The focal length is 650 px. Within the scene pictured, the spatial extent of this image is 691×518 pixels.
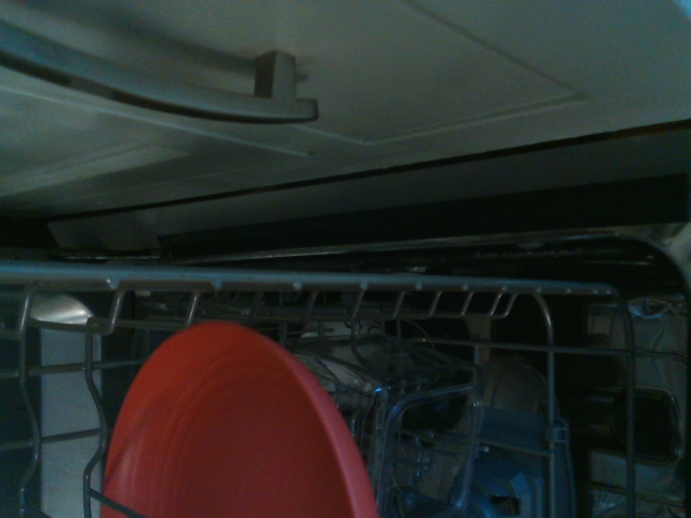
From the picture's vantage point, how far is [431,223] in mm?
438

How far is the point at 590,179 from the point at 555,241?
1.76 inches

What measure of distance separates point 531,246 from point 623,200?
0.217 ft

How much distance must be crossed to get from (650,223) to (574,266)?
3.01 inches

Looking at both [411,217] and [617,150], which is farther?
[411,217]

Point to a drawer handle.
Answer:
(162, 97)

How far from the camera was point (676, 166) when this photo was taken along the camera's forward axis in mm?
336

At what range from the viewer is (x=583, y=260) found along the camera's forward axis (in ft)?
1.333

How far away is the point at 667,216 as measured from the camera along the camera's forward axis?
34.4cm

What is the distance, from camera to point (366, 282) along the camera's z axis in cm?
23.8

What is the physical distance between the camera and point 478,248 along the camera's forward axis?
1.417ft

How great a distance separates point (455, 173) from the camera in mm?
411

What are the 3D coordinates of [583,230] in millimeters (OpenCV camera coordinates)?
(134, -13, 374)

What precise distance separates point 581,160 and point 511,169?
0.143 ft

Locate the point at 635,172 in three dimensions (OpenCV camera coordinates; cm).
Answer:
(15.1, -4.2, 34.7)

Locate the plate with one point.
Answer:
[226,431]

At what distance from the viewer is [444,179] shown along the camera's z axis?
419mm
